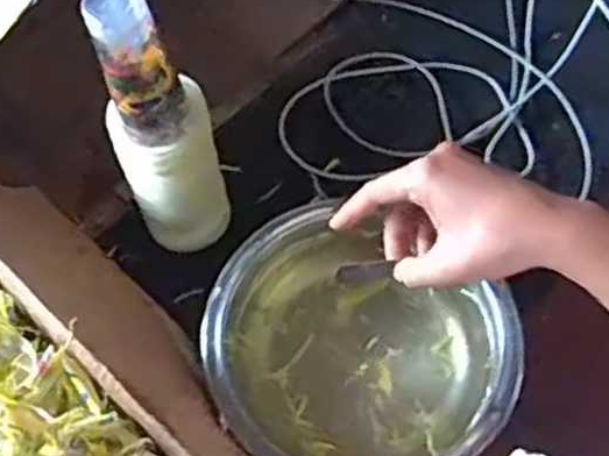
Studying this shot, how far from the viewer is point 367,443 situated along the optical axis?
25.00 inches

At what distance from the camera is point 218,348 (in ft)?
2.038

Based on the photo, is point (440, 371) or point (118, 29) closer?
point (118, 29)

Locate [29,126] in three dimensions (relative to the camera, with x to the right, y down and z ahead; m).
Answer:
(-0.260, -0.096, 0.779)

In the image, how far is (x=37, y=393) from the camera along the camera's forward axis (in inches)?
21.56

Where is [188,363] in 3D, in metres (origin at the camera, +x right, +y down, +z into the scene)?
(-0.087, 0.101, 0.623)

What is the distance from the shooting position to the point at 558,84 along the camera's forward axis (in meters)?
0.777

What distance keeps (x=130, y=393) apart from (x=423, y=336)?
0.250 metres

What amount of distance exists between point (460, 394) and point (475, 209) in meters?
0.256

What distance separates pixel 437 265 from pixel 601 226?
8.5cm

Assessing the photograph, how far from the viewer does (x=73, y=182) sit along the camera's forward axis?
31.30 inches

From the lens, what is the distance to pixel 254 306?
2.257ft

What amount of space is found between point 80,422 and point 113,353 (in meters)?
0.054

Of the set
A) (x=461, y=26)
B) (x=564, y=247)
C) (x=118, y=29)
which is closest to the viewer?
(x=564, y=247)

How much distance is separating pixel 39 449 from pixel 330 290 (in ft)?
0.862

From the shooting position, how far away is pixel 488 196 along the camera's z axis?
0.429 metres

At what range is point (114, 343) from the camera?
1.920 ft

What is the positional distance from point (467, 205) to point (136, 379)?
0.876ft

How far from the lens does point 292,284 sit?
67.8 cm

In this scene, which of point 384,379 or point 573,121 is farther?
point 573,121

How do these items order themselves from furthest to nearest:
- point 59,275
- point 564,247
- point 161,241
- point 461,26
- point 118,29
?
point 461,26 > point 161,241 > point 59,275 > point 118,29 > point 564,247

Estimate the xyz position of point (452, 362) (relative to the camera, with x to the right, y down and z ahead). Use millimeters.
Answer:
(116, 105, 659)

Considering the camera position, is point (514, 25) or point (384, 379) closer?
point (384, 379)
